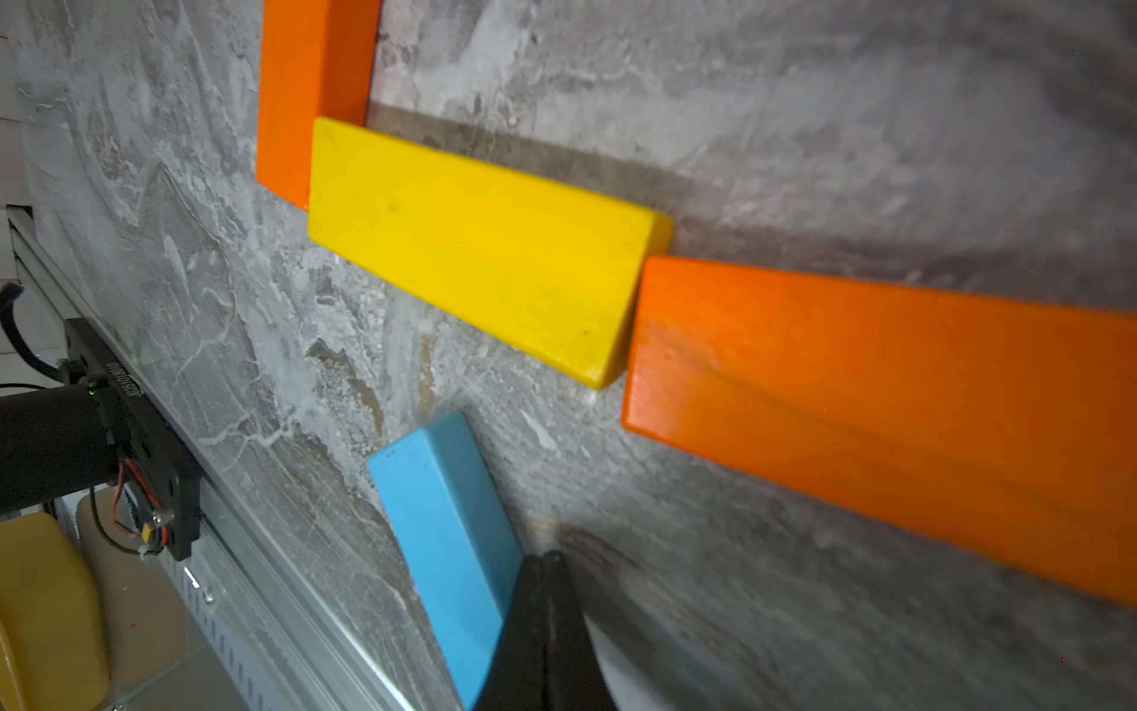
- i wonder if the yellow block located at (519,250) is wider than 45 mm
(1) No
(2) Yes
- (1) No
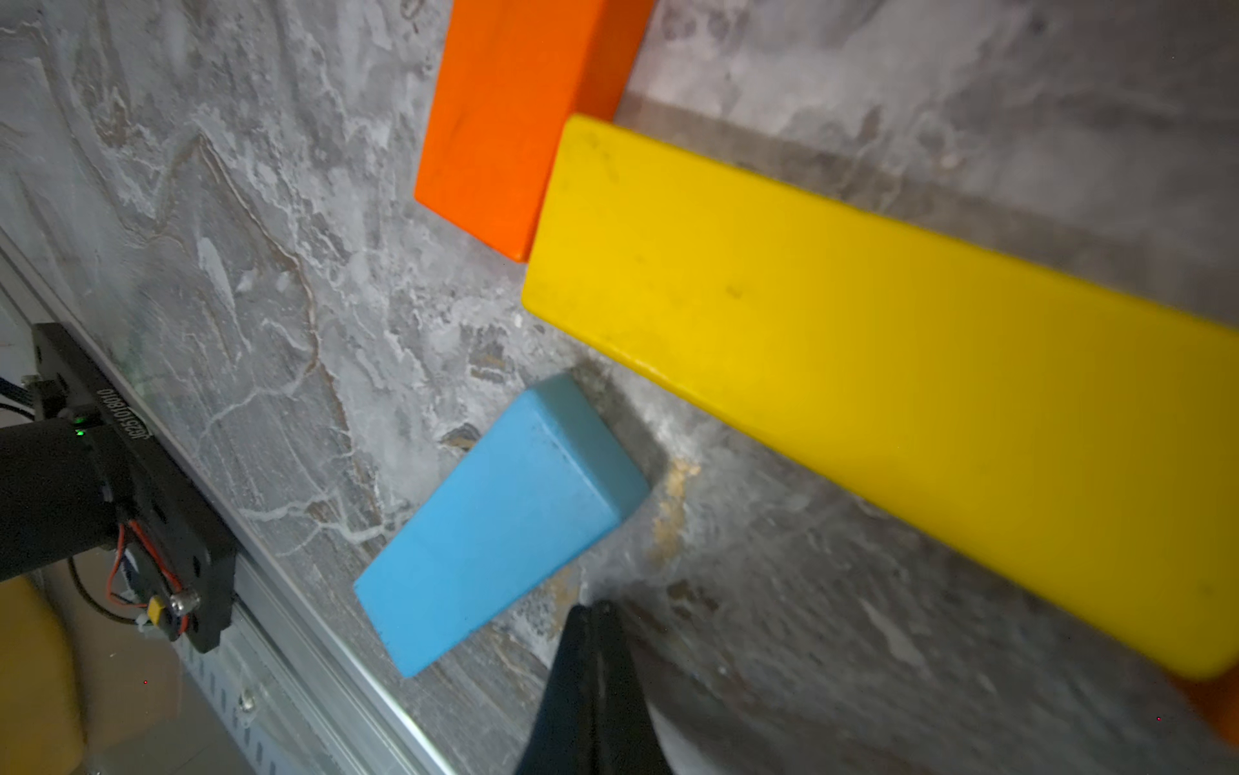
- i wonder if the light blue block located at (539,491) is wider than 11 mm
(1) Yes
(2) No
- (1) Yes
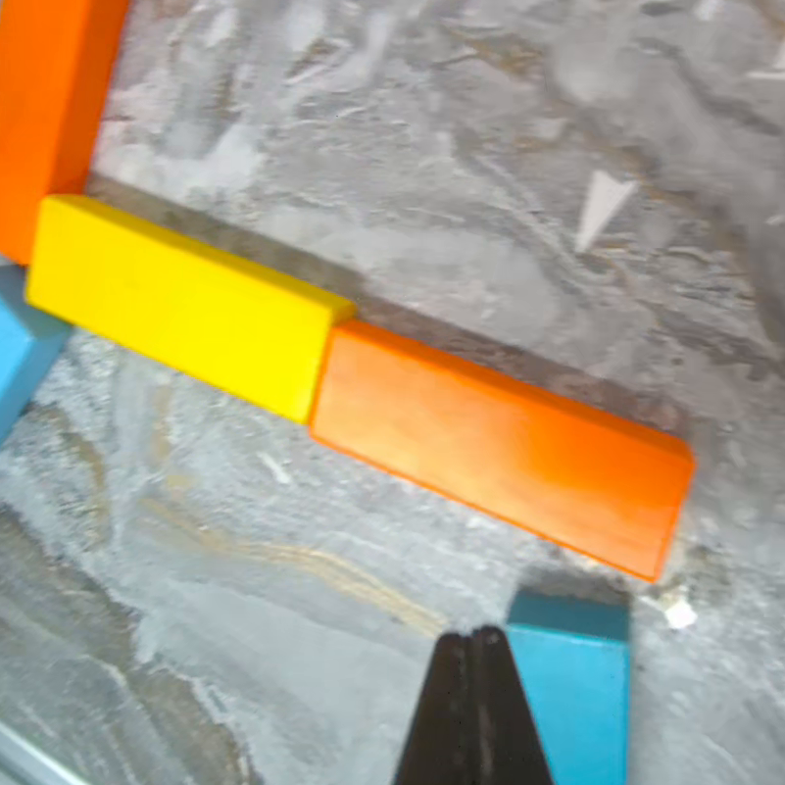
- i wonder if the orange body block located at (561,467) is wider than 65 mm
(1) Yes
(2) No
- (2) No
